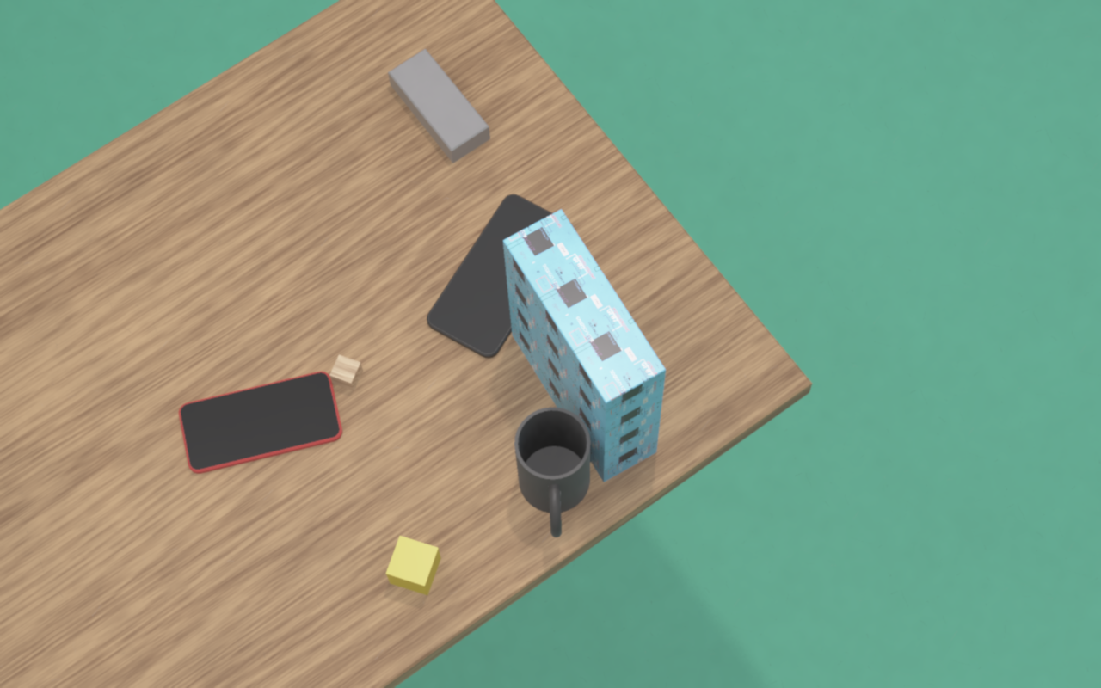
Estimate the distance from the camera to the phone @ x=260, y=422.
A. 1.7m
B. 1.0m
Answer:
A
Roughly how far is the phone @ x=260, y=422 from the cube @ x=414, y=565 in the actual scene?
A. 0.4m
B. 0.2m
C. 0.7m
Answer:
B
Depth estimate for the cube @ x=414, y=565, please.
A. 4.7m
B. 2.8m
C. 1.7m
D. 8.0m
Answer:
C
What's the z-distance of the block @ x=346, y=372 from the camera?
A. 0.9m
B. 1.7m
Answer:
B
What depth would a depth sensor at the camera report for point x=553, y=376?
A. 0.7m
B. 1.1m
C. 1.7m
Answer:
C
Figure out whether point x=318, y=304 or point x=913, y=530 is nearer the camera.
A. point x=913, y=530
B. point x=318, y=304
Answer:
B
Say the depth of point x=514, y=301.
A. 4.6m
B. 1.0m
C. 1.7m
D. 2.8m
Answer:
C
